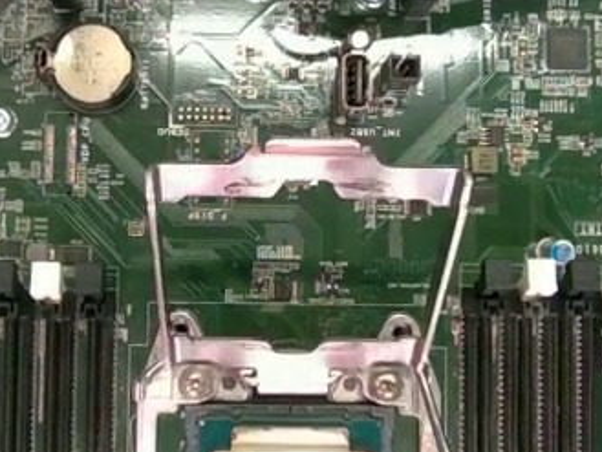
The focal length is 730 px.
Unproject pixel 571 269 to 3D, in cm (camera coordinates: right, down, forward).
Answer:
(6.3, 1.0, 17.3)

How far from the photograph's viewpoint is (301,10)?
0.190 m

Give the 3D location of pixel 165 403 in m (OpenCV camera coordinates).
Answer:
(-0.033, 0.044, 0.177)

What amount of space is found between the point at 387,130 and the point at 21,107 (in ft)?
0.308

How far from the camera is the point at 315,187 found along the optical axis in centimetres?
18.6

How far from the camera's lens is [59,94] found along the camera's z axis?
0.180 meters

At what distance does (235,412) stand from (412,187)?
0.075 m

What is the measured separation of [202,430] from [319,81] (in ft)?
0.303

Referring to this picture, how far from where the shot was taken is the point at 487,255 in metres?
0.189

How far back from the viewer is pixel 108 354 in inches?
6.98

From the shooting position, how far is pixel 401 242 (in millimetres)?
187

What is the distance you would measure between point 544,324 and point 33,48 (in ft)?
0.481

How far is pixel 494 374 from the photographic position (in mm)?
184

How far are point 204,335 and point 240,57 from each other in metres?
0.072

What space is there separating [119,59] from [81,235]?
0.045m

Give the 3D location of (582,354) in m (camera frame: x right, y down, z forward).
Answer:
(0.070, 0.032, 0.184)

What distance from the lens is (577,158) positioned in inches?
7.59

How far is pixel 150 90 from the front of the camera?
0.185 metres
